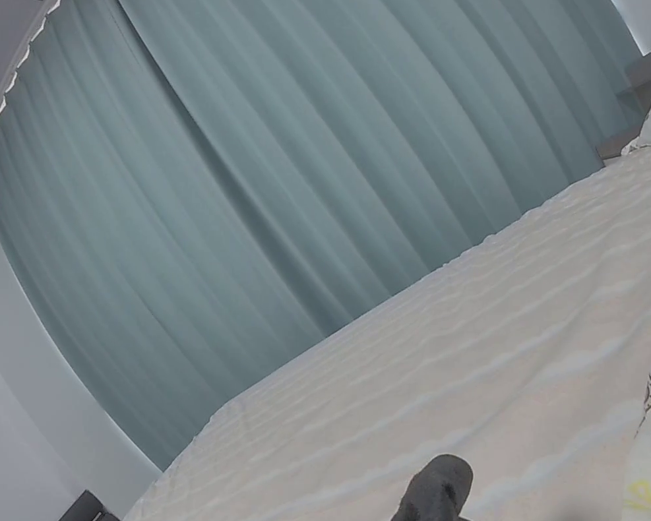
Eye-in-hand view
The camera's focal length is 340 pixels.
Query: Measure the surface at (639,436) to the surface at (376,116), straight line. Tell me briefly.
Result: Around 50.1 inches.
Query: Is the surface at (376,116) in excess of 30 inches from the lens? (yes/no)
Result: Yes
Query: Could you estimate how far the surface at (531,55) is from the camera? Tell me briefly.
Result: About 40.5 inches.
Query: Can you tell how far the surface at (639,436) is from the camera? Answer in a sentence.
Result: It's about 3.9 inches away.
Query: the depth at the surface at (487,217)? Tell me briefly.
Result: About 45.7 inches.
